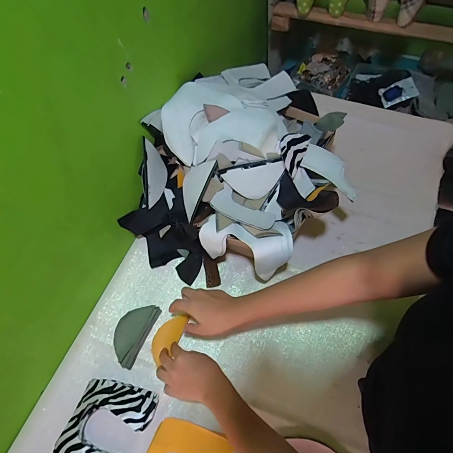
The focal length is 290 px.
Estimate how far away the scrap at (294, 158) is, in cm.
55.2
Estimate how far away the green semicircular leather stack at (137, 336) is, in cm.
55.6
